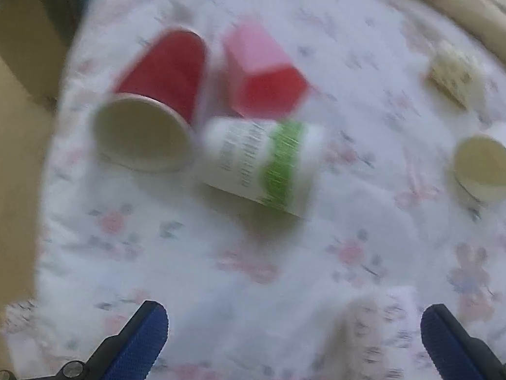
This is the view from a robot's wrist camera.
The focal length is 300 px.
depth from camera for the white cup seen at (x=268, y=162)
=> 18.7 cm
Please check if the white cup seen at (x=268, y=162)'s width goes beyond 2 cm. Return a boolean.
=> true
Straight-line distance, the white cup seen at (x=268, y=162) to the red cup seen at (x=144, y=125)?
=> 9.7 cm
